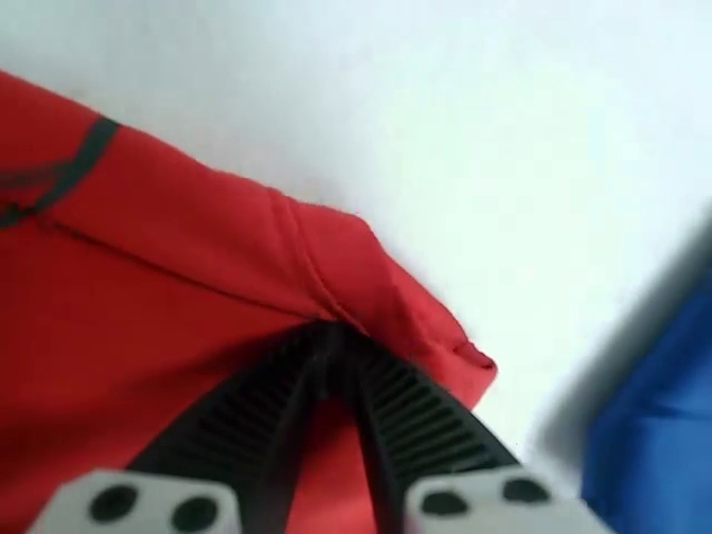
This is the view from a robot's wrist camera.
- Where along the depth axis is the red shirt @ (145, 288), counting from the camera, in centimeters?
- Roughly 11.7 centimeters
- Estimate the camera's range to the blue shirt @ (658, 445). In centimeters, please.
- Roughly 12.7 centimeters
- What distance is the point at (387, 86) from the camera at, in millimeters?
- Roughly 123 millimeters
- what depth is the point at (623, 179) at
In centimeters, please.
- Roughly 13.4 centimeters
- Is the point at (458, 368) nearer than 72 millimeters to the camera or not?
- No
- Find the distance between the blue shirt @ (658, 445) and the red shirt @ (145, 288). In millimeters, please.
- Roughly 131 millimeters
